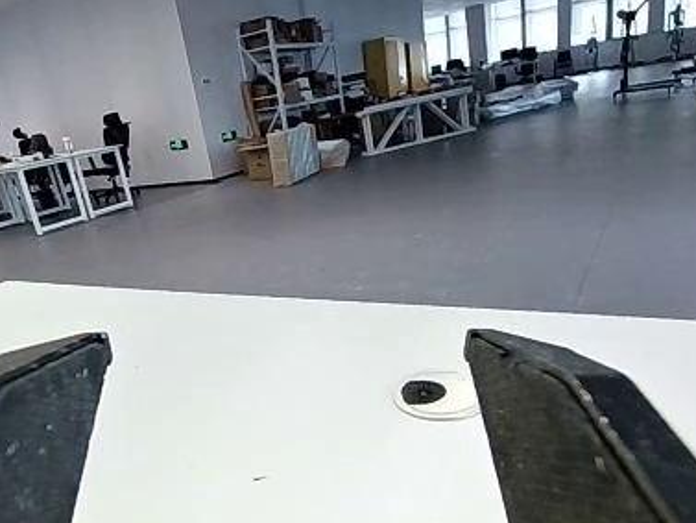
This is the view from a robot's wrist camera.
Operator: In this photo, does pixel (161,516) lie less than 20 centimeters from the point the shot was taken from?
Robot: No
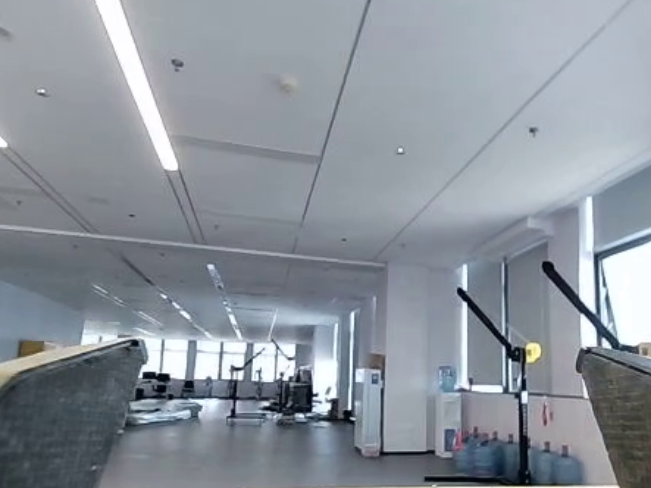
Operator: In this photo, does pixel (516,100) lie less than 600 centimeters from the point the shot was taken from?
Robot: Yes
